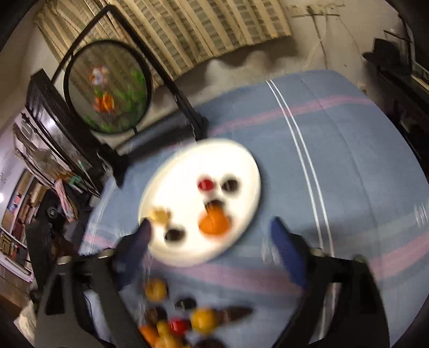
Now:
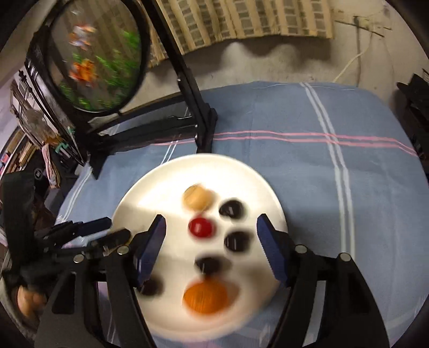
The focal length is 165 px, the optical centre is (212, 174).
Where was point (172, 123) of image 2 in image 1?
[176, 133]
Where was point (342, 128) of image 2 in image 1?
[295, 103]
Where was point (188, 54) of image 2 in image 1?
[178, 79]
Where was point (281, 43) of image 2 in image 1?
[251, 51]
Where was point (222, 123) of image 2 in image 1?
[212, 124]
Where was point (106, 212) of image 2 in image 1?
[135, 206]
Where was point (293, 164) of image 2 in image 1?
[261, 135]
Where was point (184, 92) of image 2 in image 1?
[180, 107]
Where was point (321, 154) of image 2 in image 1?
[281, 124]
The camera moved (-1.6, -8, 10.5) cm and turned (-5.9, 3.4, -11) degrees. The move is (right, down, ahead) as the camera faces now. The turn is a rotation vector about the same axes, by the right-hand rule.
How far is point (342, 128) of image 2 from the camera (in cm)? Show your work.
Match in image 1: (295, 103)
Lens distortion: too large to triangulate
Depth by eye: about 21.0 cm
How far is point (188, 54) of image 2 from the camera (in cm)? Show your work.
Match in image 1: (178, 79)
Lens distortion: too large to triangulate
Depth by eye: about 70.3 cm
